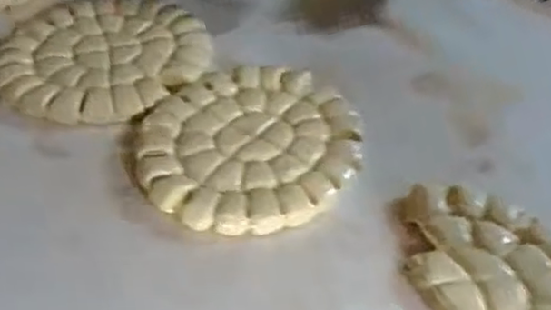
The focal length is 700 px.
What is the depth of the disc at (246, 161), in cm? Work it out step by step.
Opposite edges: (130, 150), (362, 150)
Physical span ≈ 27.9 cm
Span in the image = 362 − 130 = 232 px
Distance = focal length × physical span / span in the image = 700 × 27.9 / 232 = 84.2 cm
